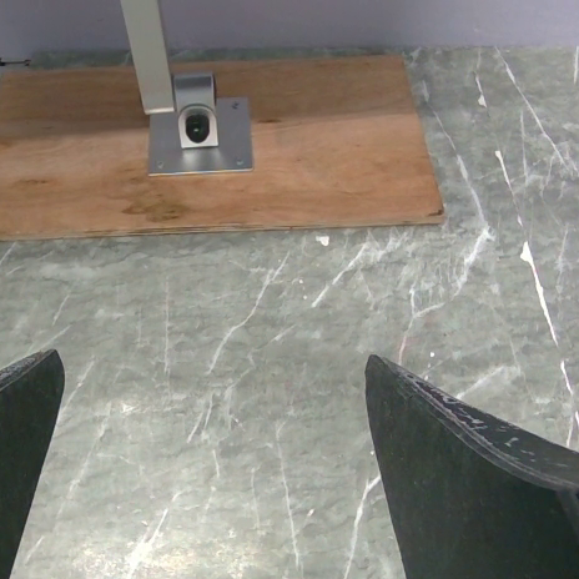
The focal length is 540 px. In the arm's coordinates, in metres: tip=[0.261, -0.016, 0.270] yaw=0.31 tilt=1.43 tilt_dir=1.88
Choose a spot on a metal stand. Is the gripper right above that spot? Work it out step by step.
Metal stand: at (200, 124)
Spot straight below the gripper: (230, 523)
Error right in the picture: about -0.031 m
Error up in the picture: about 0.327 m
Picture right, in the arm's axes = (cos(yaw), sin(yaw)) = (cos(0.31), sin(0.31)) = (0.952, 0.305)
Picture up, in the arm's axes = (-sin(yaw), cos(yaw)) = (-0.305, 0.952)
Move = error right * picture right + error up * picture up = -0.031 * (0.952, 0.305) + 0.327 * (-0.305, 0.952) = (-0.129, 0.302) m
Target = tip + move = (0.261, -0.016) + (-0.129, 0.302) = (0.132, 0.286) m
Length of the move = sqrt((-0.129)^2 + 0.302^2) = 0.328 m
Lined up (within 0.02 m)? 0.328 >= 0.02, so no
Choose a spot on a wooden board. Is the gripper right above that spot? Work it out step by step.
Wooden board: at (342, 175)
Spot straight below the gripper: (230, 523)
Error right in the picture: about 0.101 m
Error up in the picture: about 0.303 m
Picture right, in the arm's axes = (cos(yaw), sin(yaw)) = (cos(0.31), sin(0.31)) = (0.952, 0.305)
Picture up, in the arm's axes = (-sin(yaw), cos(yaw)) = (-0.305, 0.952)
Move = error right * picture right + error up * picture up = 0.101 * (0.952, 0.305) + 0.303 * (-0.305, 0.952) = (0.004, 0.319) m
Target = tip + move = (0.261, -0.016) + (0.004, 0.319) = (0.265, 0.303) m
Length of the move = sqrt(0.004^2 + 0.319^2) = 0.319 m
Lined up (within 0.02 m)? 0.319 >= 0.02, so no
